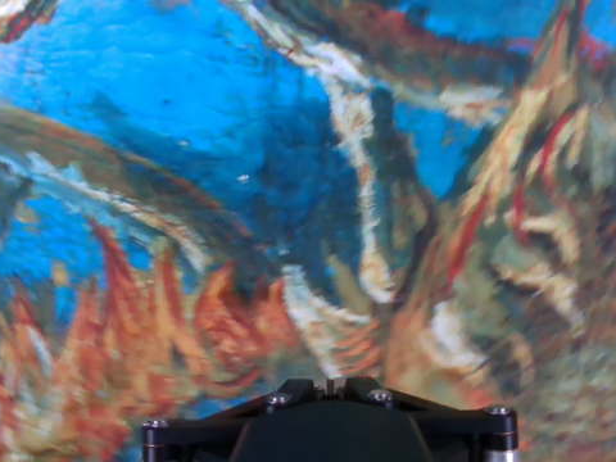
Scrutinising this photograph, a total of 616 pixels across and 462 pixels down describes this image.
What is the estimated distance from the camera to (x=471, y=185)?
0.997ft

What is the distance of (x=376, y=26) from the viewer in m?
0.297

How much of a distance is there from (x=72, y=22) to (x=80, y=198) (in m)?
0.089

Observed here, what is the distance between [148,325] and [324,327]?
9.5 centimetres

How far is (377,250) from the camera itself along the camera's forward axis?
1.016ft

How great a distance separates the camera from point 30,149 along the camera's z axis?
1.014ft

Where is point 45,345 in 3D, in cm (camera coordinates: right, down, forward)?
(-14.2, 6.2, 32.0)

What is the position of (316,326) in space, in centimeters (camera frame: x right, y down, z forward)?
(0.5, 5.2, 31.5)

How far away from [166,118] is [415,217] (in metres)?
0.140

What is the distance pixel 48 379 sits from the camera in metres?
0.322

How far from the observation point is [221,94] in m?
0.303

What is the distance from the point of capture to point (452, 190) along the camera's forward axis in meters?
0.304

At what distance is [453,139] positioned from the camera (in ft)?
0.991

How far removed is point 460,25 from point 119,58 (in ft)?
0.572

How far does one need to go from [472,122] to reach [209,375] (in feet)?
0.643

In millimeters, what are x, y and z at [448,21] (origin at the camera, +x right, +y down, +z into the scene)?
(72, -107, 295)

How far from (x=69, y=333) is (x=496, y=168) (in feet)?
0.802

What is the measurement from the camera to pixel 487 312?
31.0 cm
